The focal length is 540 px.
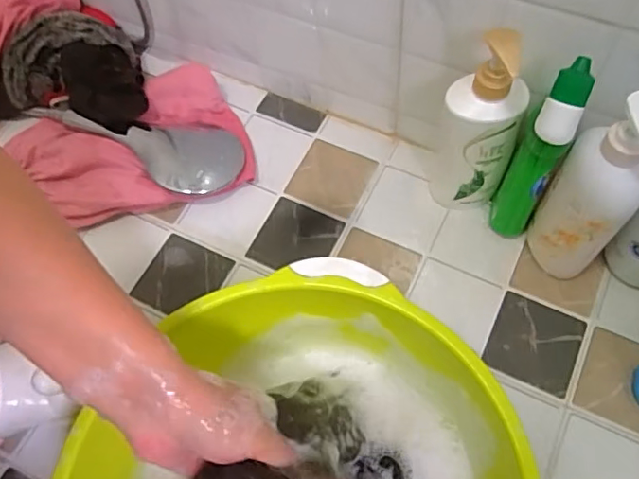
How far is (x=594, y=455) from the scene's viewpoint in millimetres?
534

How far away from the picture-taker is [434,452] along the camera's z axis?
483 millimetres

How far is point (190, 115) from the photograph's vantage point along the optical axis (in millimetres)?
745

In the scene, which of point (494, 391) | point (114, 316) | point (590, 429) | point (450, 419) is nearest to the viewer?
point (114, 316)

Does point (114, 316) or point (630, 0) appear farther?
point (630, 0)

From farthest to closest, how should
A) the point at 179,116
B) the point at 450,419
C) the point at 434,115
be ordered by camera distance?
1. the point at 179,116
2. the point at 434,115
3. the point at 450,419

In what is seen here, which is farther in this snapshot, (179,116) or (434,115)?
(179,116)

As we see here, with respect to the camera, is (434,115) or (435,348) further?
(434,115)

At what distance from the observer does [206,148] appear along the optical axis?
0.731 meters

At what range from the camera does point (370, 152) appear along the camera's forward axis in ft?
2.349

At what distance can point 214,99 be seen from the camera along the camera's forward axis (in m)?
0.738

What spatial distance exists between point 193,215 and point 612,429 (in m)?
0.539

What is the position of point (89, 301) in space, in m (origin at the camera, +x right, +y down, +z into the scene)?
(-0.131, 0.035, 0.315)

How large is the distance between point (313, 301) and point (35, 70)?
54.8 centimetres

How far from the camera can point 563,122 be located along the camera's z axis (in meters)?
0.457

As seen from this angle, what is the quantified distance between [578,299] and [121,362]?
50.1 centimetres

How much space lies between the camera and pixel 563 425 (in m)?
0.549

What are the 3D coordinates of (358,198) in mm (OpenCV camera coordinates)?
(50, -53, 688)

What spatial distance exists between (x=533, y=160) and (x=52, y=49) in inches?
25.39

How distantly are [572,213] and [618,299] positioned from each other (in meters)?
0.167

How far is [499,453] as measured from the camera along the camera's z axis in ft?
1.458

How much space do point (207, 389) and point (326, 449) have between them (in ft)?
0.378

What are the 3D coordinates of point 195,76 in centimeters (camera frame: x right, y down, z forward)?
(-16.4, -21.7, 72.8)
